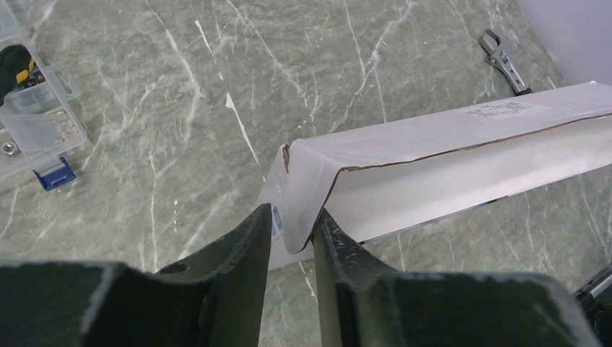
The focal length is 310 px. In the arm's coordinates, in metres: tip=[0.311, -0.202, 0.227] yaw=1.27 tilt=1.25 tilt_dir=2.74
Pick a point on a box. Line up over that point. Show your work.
Box: pixel (398, 173)
Where the gripper would land: (288, 215)
Offset right in the picture ~ 0.056 m
Offset up in the picture ~ 0.024 m
Picture right, in the arm's axes = (cos(yaw), sin(yaw)) = (cos(1.27), sin(1.27)) = (0.296, 0.955)
Picture up, in the arm's axes = (-sin(yaw), cos(yaw)) = (-0.955, 0.296)
Move = offset right * picture right + offset up * picture up = 0.056 * (0.296, 0.955) + 0.024 * (-0.955, 0.296) = (-0.006, 0.061) m
New position = tip + move = (0.311, -0.202) + (-0.006, 0.061) = (0.305, -0.141) m
Length of the move = sqrt((-0.006)**2 + 0.061**2) = 0.061 m
Already lined up (within 0.02 m)? 0.061 >= 0.02, so no
